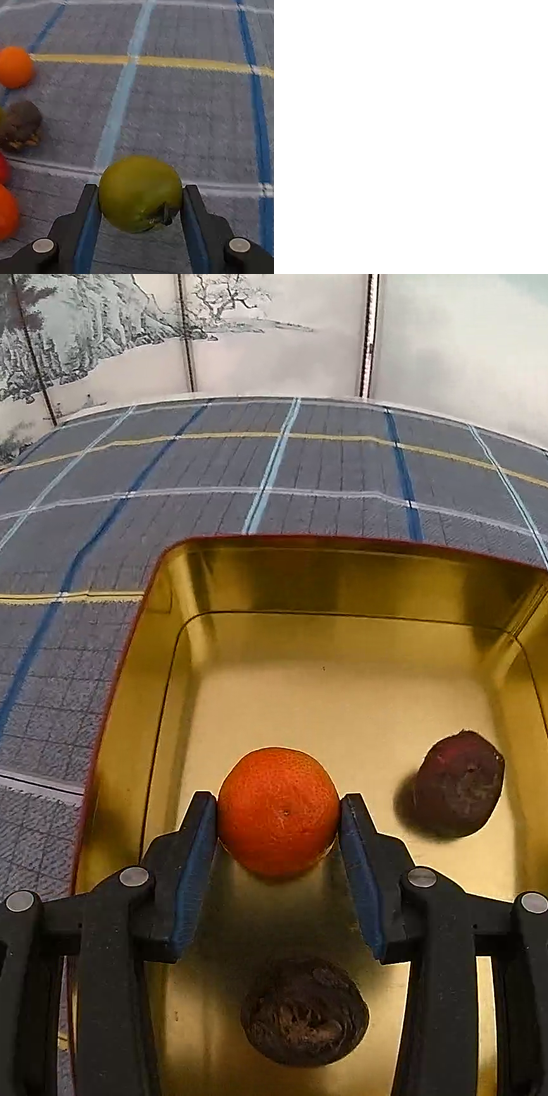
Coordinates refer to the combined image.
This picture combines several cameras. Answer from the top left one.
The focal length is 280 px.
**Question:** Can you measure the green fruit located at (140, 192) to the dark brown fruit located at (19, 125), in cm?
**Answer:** approx. 10.6cm

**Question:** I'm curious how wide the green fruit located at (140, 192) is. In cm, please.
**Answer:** approx. 3.4cm

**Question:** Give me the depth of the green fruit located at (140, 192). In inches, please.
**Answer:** approx. 4.2in

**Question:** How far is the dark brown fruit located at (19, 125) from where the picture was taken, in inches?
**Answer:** approx. 6.7in

